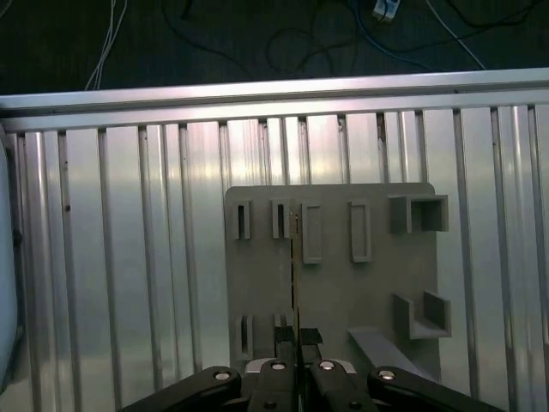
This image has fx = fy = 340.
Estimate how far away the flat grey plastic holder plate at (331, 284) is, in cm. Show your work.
Actual size ~ 20.6 cm
Edges: (227, 283), (436, 279)
Apparent size = sqrt((436 - 227)**2 + (283 - 279)**2) = 209 px
Depth = focal length * actual size / apparent size = 340 * 20.6 / 209 = 33.5 cm
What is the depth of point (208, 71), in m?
1.147
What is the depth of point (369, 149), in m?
0.341
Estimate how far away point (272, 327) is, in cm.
32.3
